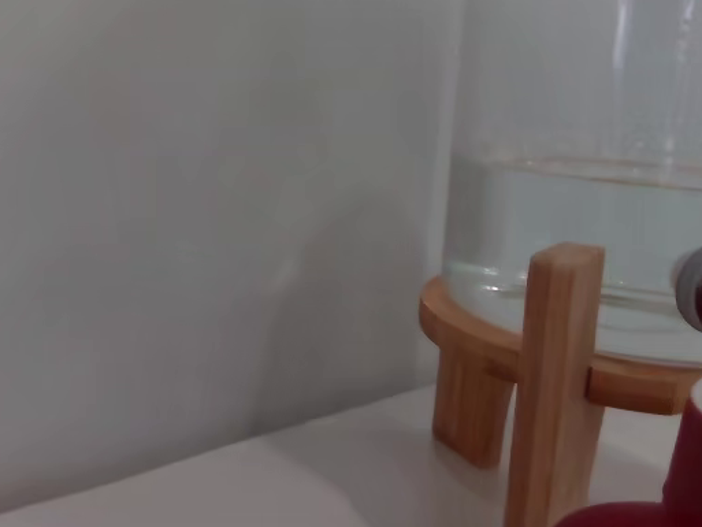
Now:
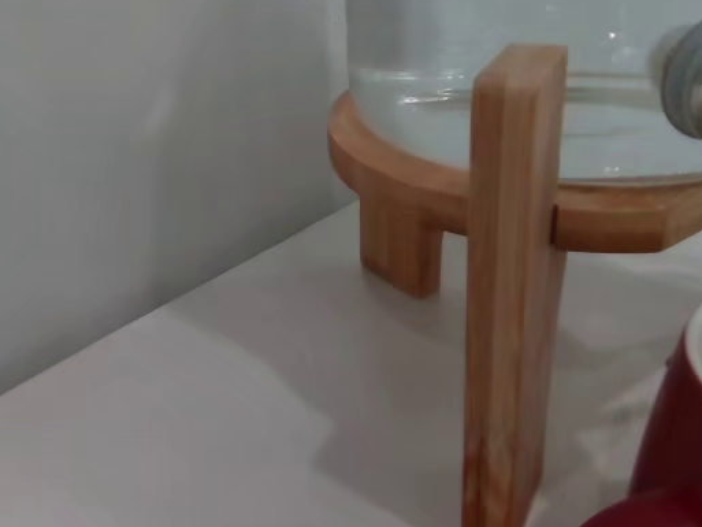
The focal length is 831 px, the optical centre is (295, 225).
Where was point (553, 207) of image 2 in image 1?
[588, 367]
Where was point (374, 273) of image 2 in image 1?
[443, 442]
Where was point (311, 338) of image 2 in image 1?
[382, 482]
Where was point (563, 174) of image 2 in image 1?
[598, 347]
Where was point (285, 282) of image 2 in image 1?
[365, 437]
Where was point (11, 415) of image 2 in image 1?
[129, 494]
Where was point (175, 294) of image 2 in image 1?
[270, 432]
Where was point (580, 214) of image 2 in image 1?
[608, 375]
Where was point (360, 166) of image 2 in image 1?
[443, 323]
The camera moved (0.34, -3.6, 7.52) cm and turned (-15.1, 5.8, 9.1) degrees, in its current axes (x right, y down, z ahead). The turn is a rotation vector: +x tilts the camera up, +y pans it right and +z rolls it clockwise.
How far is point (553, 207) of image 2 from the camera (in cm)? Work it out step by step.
Same point in image 1: (588, 367)
Lens distortion: small
Without the rotation = (588, 367) rotated by (15.1, -5.8, -9.1) degrees = (496, 106)
Shift in y = 106 − 207 = -101 px
Pixels from centre = 106 − 225 = -119 px
Depth = (focal length × move down − pixels from centre × move ahead) / shift = (831 × (-3.6) − (-119) × 7.52) / (-101) = (-2991.6 − (-894.88)) / (-101) = -2096.72 / (-101) = 20.8 cm
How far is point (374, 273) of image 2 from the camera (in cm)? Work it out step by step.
Same point in image 1: (443, 442)
Lens distortion: small
Without the rotation = (443, 442) rotated by (15.1, -5.8, -9.1) degrees = (368, 199)
Shift in y = 199 − 273 = -74 px
Pixels from centre = 199 − 225 = -26 px
Depth = (focal length × move down − pixels from centre × move ahead) / shift = (831 × (-3.6) − (-26) × 7.52) / (-74) = (-2991.6 − (-195.52)) / (-74) = -2796.08 / (-74) = 37.8 cm
